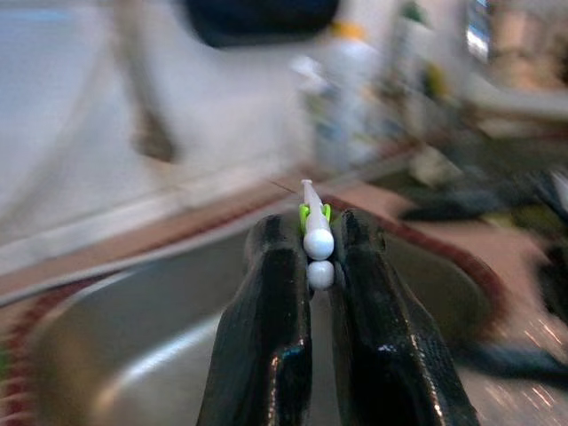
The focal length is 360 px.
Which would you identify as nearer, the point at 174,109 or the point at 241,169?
the point at 174,109

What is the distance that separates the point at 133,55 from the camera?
1.371ft

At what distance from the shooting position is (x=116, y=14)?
40.1cm

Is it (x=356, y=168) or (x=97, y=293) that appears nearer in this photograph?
(x=97, y=293)

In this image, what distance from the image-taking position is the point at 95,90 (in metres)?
0.408

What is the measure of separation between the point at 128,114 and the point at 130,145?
39 mm

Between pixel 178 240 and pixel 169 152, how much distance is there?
0.114m

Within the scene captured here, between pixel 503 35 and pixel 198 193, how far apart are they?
0.754m

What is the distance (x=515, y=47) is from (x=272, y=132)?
62.2 centimetres

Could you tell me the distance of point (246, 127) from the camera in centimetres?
56.1

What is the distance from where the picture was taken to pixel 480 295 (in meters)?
0.346

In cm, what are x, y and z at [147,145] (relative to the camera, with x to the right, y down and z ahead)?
(-16.9, -8.1, 43.3)

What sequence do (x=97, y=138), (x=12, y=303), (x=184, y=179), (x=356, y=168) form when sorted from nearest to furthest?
1. (x=12, y=303)
2. (x=97, y=138)
3. (x=184, y=179)
4. (x=356, y=168)

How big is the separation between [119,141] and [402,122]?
53.1 centimetres

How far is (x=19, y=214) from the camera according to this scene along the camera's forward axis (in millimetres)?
401

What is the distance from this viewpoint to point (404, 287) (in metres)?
0.071

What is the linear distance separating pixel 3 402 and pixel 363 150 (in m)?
0.558

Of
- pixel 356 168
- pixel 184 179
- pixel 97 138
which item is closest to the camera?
pixel 97 138

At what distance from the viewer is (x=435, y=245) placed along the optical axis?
0.407 meters

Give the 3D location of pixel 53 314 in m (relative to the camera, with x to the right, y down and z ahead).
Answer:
(-0.238, 0.104, 0.362)

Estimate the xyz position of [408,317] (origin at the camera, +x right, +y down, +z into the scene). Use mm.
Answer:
(22, 18, 63)

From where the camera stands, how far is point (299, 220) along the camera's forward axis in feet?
0.332

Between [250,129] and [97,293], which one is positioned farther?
[250,129]
